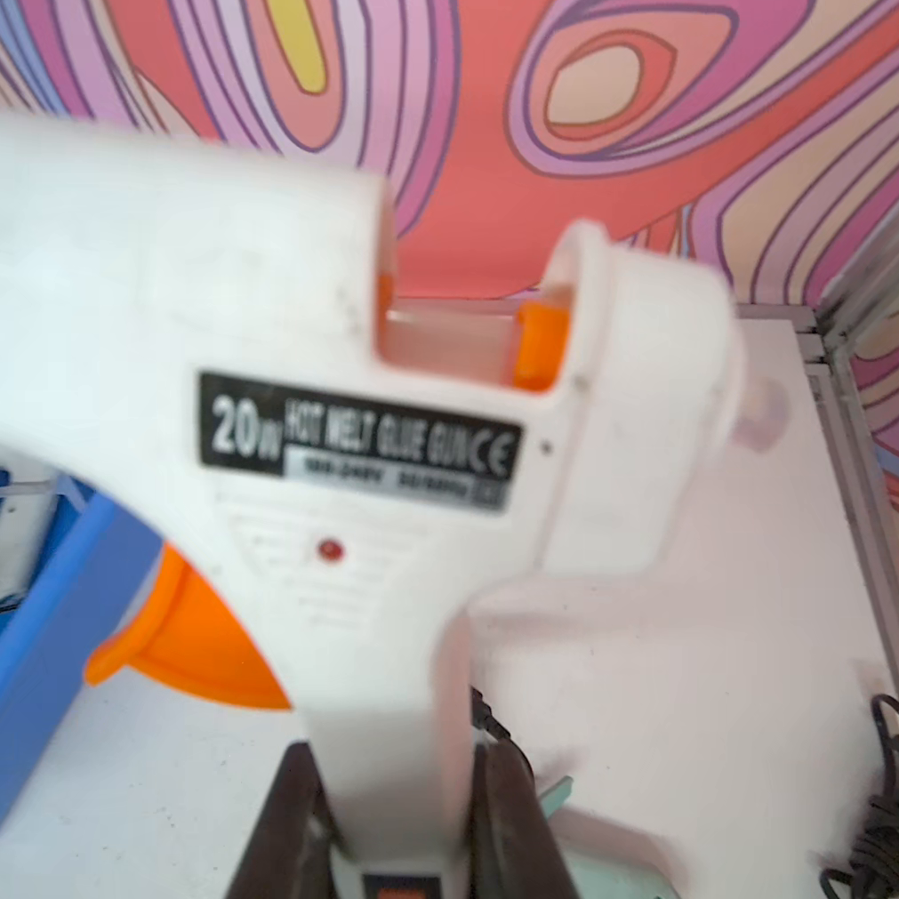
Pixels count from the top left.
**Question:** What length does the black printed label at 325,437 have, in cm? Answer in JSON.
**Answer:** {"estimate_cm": 2.7}

